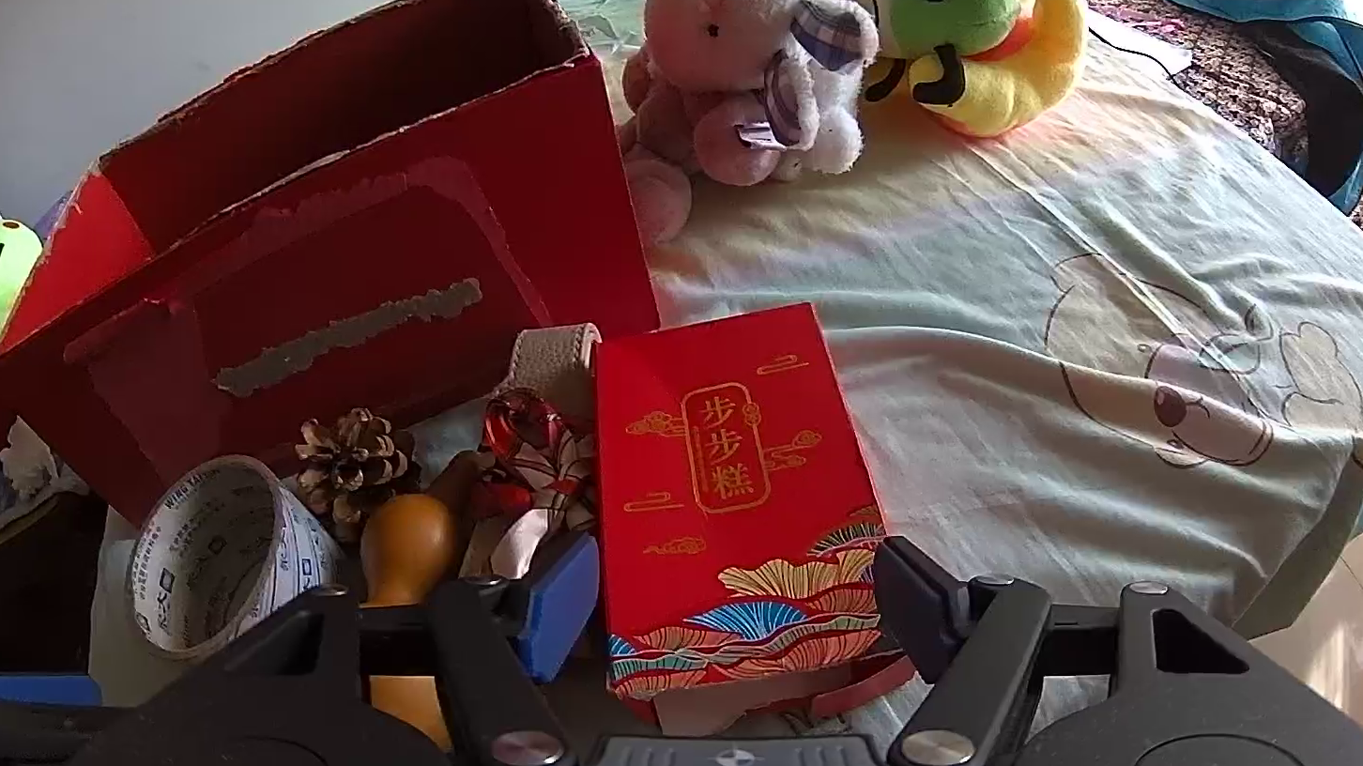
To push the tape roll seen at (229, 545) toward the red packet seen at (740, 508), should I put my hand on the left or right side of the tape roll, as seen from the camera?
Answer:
left
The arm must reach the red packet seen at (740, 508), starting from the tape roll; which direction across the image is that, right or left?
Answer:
right
